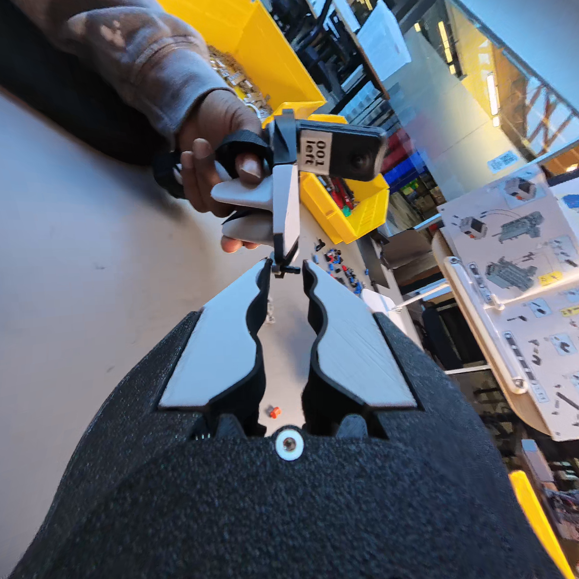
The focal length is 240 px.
Q1. For this image, is the camera closer to the spot at pixel (408,111) or not, when compared with the spot at pixel (38,315)?
A1. No

Q2. Between the spot at pixel (63,207) and the spot at pixel (341,368), how far is it, in mm? Digits only.
A2. 221

Q3. Work out how far the spot at pixel (295,323) is from the camera's viewpoint. [mm] Digits only.
A3. 304

Q4. Okay, the spot at pixel (386,97) versus the spot at pixel (64,288): which one's closer to the camera?
A4. spot at pixel (64,288)

